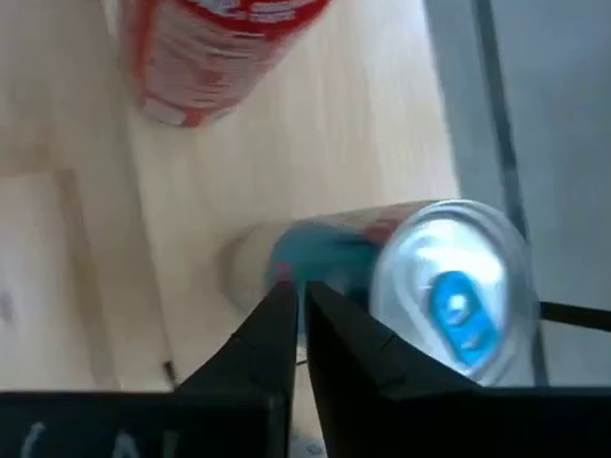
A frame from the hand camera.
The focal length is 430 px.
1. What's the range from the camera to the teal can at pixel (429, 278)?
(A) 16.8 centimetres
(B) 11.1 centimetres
(B)
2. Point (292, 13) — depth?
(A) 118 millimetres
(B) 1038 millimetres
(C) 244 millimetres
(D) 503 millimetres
(A)
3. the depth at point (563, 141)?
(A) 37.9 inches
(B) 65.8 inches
(B)
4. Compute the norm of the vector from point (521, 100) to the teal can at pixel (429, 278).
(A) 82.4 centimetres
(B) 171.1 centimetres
(B)
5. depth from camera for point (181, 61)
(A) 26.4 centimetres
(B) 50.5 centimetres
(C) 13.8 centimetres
(C)
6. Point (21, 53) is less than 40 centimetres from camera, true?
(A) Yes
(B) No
(A)
